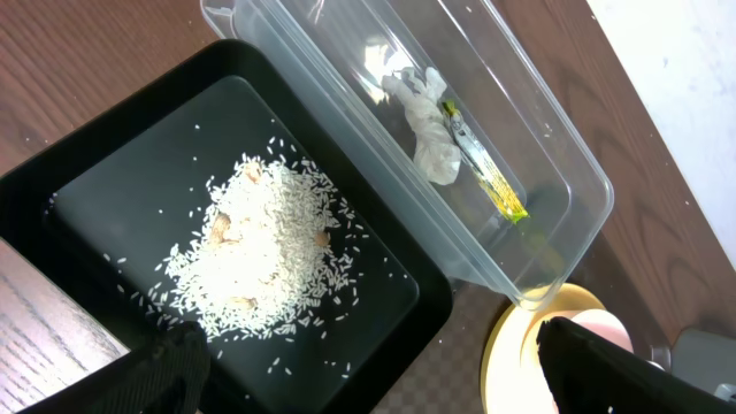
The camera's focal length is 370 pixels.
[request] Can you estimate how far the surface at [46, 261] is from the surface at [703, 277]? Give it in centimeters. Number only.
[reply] 72.8
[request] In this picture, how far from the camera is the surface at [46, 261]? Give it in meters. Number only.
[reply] 0.229
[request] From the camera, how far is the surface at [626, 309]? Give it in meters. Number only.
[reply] 0.447
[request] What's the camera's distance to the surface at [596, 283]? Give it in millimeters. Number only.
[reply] 430
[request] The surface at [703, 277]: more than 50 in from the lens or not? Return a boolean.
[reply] false
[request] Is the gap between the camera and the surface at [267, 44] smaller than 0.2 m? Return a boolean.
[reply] false
